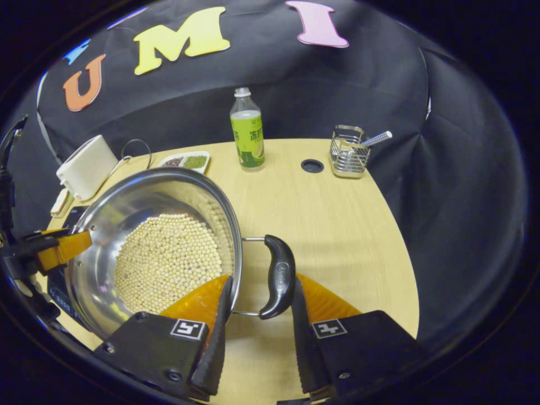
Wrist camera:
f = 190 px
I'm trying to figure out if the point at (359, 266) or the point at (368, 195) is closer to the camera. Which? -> point at (359, 266)
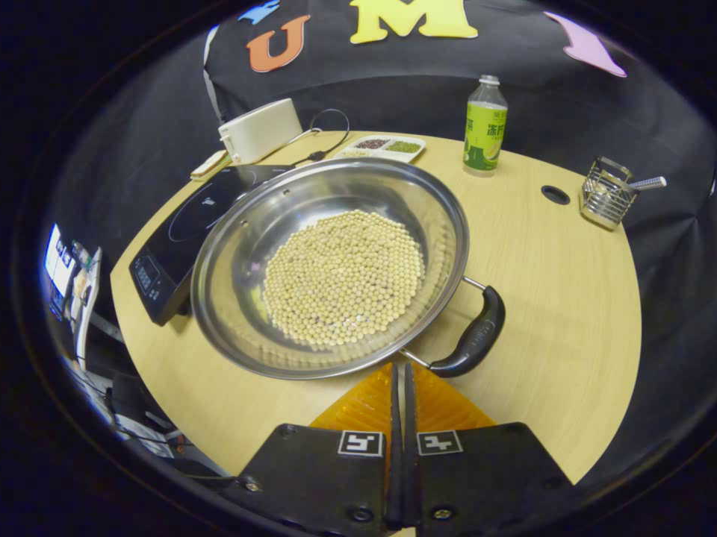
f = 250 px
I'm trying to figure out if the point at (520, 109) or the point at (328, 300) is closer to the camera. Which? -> point at (328, 300)
